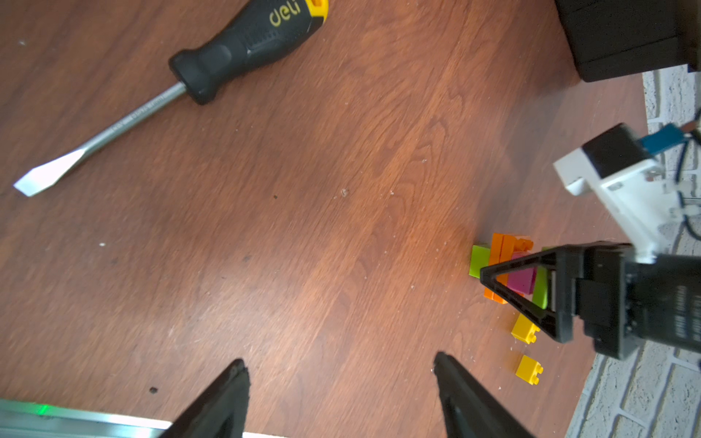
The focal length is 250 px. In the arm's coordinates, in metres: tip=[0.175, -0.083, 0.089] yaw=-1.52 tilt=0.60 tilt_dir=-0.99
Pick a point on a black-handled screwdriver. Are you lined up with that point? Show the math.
Black-handled screwdriver: pixel (271, 26)
Where the gripper would land if it went straight down: (281, 280)
Gap right in the image ≈ -0.005 m
Gap up in the image ≈ 0.134 m
Image right, in the arm's axes = (cos(yaw), sin(yaw)) = (cos(-1.52), sin(-1.52)) = (0.051, -0.999)
Image up, in the arm's axes = (-sin(yaw), cos(yaw)) = (0.999, 0.051)
Move = gap right × image right + gap up × image up = -0.005 × (0.051, -0.999) + 0.134 × (0.999, 0.051) = (0.134, 0.012) m
Target = tip + move = (0.175, -0.083) + (0.134, 0.012) = (0.309, -0.071) m
Distance to move = √(0.134² + 0.012²) = 0.135 m
Lined up (within 0.02 m)? 0.135 ≥ 0.02, so no
